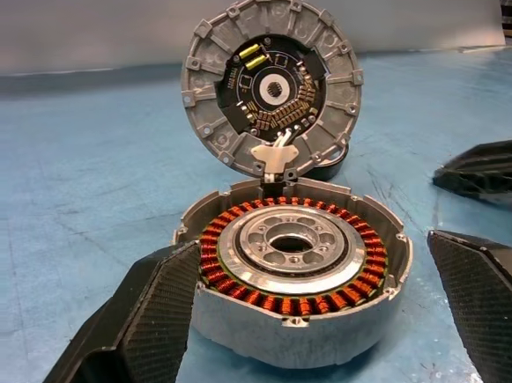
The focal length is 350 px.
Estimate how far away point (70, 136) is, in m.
0.29
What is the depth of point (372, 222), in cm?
16.0
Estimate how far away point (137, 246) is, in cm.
17.4
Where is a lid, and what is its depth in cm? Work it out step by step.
Pixel: (273, 78)
Endpoints: (228, 8), (315, 165)
Size in pixels = √((315 - 228)² + (165 - 8)²) = 179 px
Physical size ≈ 8.4 cm
Depth = focal length × physical size / size in pixels = 350 × 8.4 / 179 = 16.4 cm
